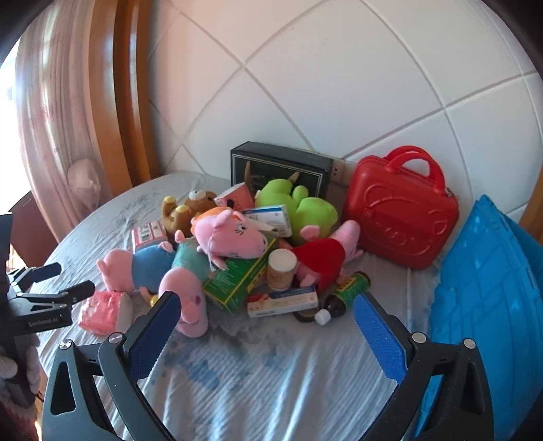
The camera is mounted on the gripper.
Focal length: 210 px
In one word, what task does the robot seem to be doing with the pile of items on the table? Sorting
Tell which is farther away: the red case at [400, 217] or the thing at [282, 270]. the red case
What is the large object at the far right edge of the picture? It is a big blue bin or box.
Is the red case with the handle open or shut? The red case is shut.
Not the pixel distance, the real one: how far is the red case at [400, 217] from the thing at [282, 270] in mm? 305 millimetres
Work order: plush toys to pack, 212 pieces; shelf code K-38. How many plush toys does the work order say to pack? 212 pieces
